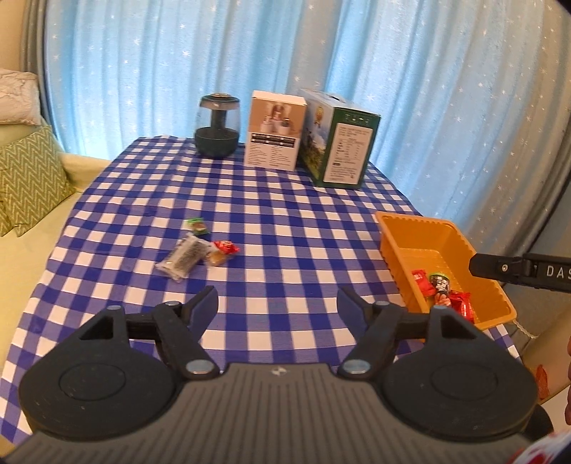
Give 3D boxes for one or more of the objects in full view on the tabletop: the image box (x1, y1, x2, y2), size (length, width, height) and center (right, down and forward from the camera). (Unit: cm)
- clear plastic snack packet: [155, 233, 212, 282], [8.5, 4.6, 2.1], [-14.8, 3.9, 37.9] cm

